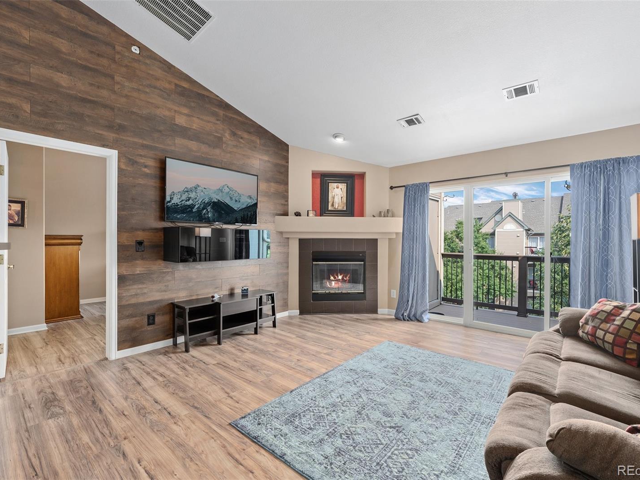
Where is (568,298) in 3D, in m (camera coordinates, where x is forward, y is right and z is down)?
(3.71, 2.97, 0.70)

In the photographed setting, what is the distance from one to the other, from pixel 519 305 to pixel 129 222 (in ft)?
16.2

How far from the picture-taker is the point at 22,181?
4.25m

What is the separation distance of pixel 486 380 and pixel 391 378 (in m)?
0.81

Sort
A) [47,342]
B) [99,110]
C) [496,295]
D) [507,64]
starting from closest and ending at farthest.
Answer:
1. [507,64]
2. [99,110]
3. [47,342]
4. [496,295]

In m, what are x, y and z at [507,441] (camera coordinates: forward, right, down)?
(1.15, 0.69, 0.75)

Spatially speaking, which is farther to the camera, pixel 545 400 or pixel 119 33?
pixel 119 33

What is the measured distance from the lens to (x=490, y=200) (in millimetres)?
4384

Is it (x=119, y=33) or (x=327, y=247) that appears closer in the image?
(x=119, y=33)

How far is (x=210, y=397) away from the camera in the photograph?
2472mm

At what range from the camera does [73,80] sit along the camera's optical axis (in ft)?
9.92

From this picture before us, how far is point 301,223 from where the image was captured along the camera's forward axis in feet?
16.0

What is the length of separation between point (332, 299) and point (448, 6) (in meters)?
3.98

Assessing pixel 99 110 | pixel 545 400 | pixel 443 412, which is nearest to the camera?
pixel 545 400

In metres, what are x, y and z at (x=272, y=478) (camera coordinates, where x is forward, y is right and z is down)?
(1.64, -0.24, 1.22)

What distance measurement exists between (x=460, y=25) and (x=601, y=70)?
4.19 ft

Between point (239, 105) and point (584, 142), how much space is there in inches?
164

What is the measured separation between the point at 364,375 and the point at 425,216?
2.76 metres

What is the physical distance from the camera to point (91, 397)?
8.14ft

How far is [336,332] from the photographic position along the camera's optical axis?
4.14m

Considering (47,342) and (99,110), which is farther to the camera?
(47,342)

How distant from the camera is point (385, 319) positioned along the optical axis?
4.83 m

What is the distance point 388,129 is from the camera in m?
4.03
